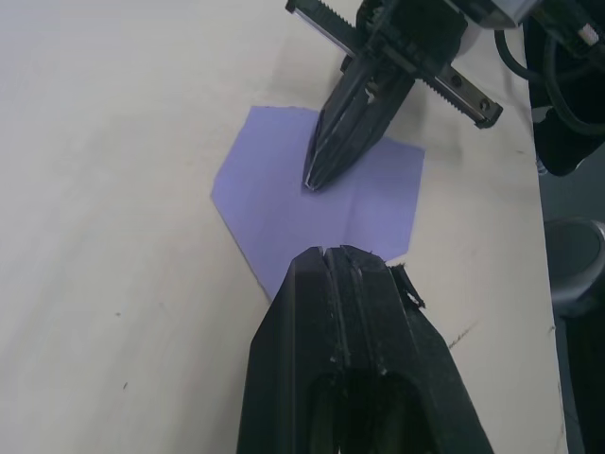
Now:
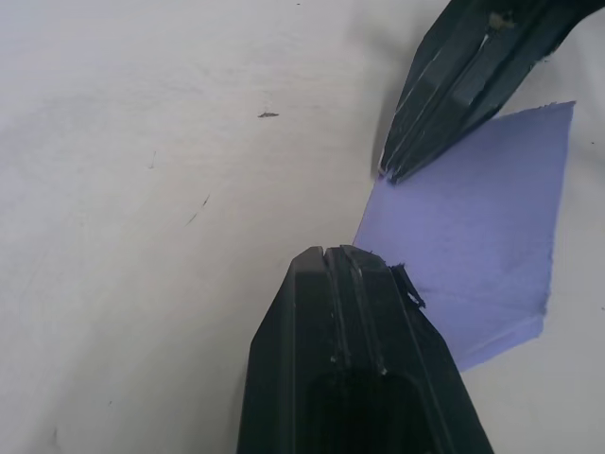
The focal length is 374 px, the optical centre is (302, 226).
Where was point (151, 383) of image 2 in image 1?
[210, 295]
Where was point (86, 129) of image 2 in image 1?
[146, 155]
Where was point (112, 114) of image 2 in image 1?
[161, 145]
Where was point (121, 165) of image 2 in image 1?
[173, 178]
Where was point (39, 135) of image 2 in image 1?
[116, 160]
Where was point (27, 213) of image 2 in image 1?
[122, 209]
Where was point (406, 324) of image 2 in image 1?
on the gripper
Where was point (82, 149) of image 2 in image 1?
[147, 169]
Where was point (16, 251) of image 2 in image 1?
[122, 231]
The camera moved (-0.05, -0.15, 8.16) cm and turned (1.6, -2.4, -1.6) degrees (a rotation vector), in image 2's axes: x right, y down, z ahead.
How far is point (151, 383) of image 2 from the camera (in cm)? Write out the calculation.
In image 1: (210, 295)
Lens distortion: small
With the camera's turn undone = (210, 295) rotated by (-1.6, 2.4, 1.6) degrees = (224, 303)
Parallax in y = 303 - 383 = -80 px
Pixels from centre = 303 - 226 = 77 px
Depth = (focal length * move down - pixels from centre * move ahead) / parallax = (374 * (-0.15) - 77 * 8.16) / (-80) = (-56.1 - 628.32) / (-80) = -684.42 / (-80) = 8.6 cm
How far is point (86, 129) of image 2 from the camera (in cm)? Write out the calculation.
In image 1: (146, 155)
Lens distortion: small
With the camera's turn undone = (146, 155) rotated by (-1.6, 2.4, 1.6) degrees = (167, 163)
Parallax in x = 167 - 86 = 81 px
Pixels from centre = 167 - 302 = -135 px
Depth = (focal length * move right - pixels from centre * move ahead) / parallax = (374 * (-0.05) - (-135) * 8.16) / 81 = (-18.7 - (-1101.6)) / 81 = 1082.9 / 81 = 13.4 cm
